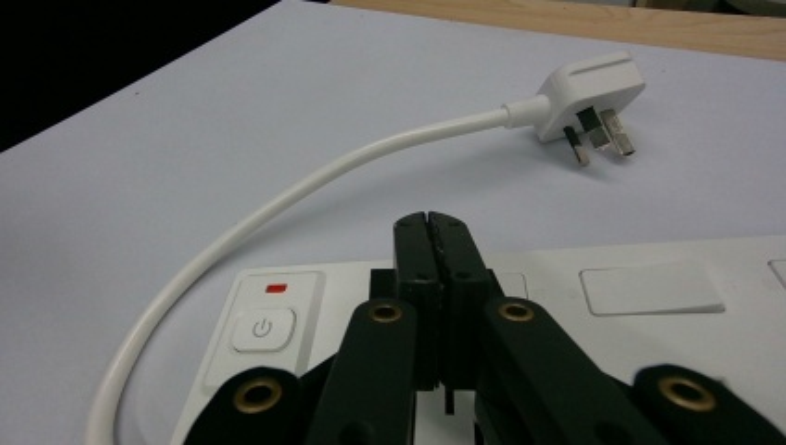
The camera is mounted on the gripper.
The power button stays where it is. Does the plug need to be moved left or right to reach it?
A: right
B: left
Answer: B
Given a maximum jaw aperture of 2.6 cm, is the power button too wide to be grasped between the jaws?
A: No
B: Yes
Answer: A
Relative to the plug, is the power button up or down in the image?
A: up
B: down
Answer: B
